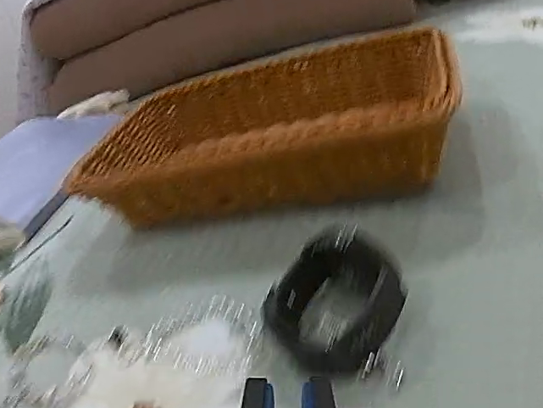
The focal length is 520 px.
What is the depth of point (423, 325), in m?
0.236
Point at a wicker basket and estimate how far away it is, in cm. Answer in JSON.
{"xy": [152, 170], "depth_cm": 32.4}
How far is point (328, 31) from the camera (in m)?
0.718
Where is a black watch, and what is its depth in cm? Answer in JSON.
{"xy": [345, 259], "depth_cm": 24.9}
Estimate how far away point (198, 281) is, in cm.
32.0
